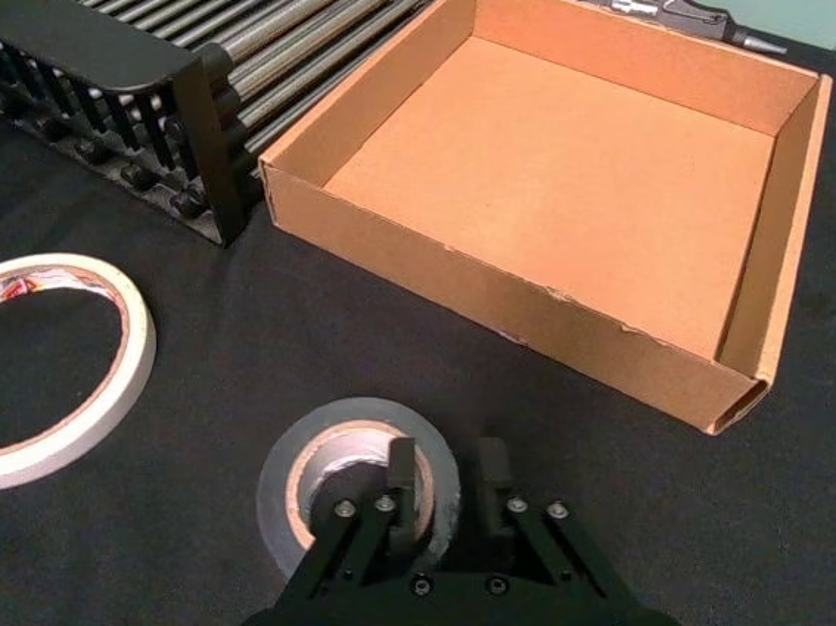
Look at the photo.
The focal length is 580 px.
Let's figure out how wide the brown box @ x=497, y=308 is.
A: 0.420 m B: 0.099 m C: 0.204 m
C
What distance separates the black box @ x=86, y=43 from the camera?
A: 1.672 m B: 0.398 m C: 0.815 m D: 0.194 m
D
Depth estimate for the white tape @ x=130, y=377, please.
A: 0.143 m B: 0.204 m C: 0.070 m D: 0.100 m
B
